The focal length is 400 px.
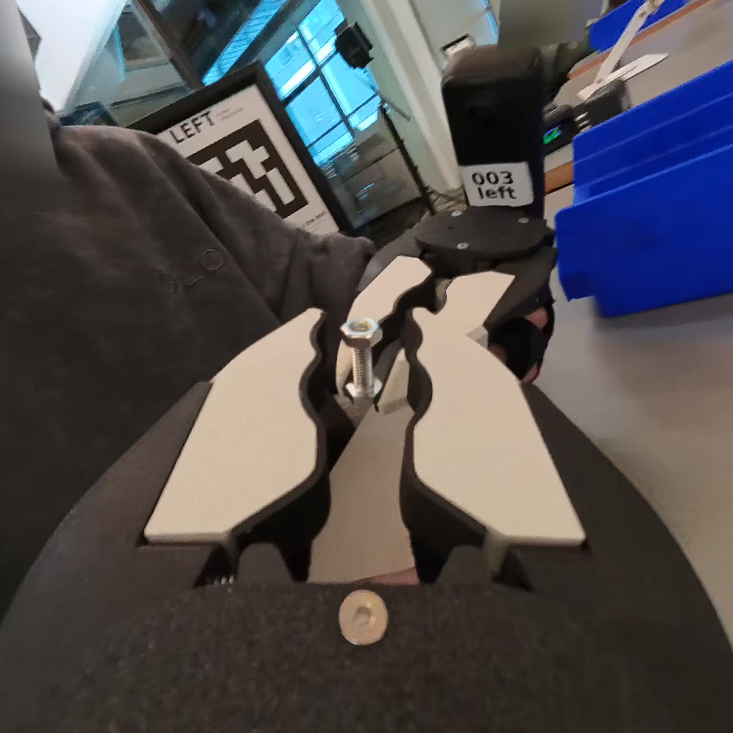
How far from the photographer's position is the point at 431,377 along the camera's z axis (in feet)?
0.313

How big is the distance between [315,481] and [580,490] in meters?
0.047

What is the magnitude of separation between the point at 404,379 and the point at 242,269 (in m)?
0.304

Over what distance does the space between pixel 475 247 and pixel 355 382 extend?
0.339ft

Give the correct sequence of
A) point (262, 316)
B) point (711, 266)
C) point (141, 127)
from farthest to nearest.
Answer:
point (141, 127) → point (262, 316) → point (711, 266)

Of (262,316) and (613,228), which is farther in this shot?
(262,316)

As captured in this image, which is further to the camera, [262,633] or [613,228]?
[613,228]

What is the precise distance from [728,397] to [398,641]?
9.81 inches

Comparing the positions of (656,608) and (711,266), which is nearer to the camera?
(656,608)

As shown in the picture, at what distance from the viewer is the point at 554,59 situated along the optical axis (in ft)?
5.293

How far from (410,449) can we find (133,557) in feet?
0.158

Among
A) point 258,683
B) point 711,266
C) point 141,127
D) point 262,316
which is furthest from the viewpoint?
point 141,127

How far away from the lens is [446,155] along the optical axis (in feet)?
14.714

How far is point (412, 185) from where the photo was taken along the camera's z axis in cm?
449.3

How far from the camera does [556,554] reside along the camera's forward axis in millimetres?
62

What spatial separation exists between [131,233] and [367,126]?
4999 mm

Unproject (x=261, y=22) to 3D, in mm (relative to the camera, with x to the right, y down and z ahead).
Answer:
(-1107, -3692, 4006)

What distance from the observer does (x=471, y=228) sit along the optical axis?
0.221 meters

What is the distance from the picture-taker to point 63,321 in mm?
285

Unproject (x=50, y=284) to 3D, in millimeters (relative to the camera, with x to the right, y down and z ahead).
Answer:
(-227, -61, 285)

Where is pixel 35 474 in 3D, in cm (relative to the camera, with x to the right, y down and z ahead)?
(-20.6, 6.6, 25.5)

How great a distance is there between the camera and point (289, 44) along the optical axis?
4373 millimetres

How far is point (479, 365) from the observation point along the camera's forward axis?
0.326 feet
